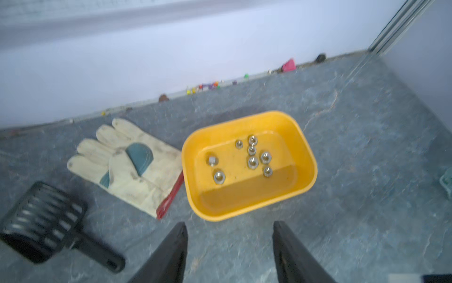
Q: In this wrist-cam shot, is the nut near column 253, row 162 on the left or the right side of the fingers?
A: Right.
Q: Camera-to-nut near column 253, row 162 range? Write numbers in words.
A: Three hundred sixty-one millimetres.
